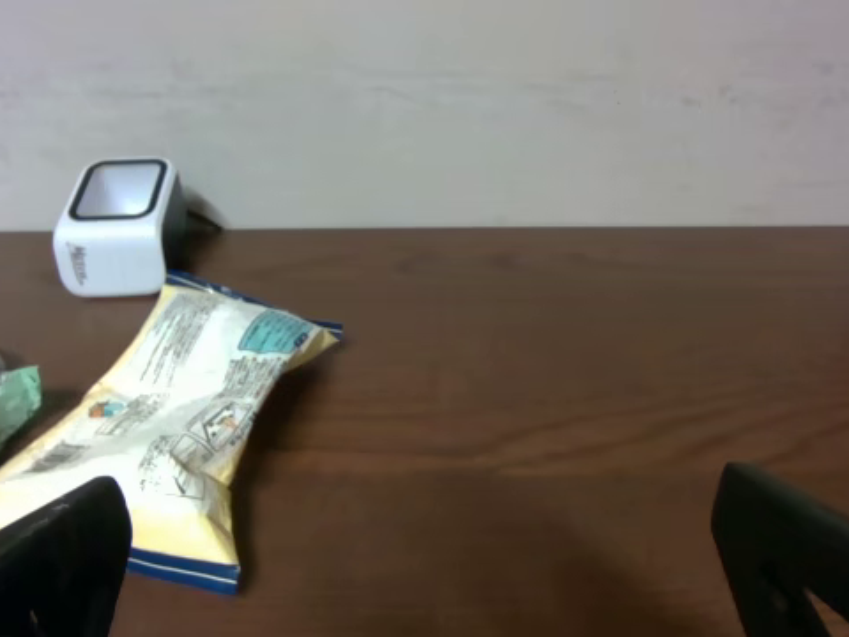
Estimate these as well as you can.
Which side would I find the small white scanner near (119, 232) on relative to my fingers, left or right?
left
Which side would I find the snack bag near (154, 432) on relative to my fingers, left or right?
left
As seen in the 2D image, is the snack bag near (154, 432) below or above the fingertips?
above
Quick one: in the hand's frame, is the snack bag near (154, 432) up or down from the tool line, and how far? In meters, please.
0.101 m down
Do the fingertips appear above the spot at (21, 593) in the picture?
yes
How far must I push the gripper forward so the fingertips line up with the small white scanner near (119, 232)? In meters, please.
approx. 0.372 m
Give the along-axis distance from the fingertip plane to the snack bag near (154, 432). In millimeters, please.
approx. 163 mm
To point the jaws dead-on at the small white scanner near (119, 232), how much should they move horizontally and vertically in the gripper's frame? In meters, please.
0.237 m to the left / 0.058 m down
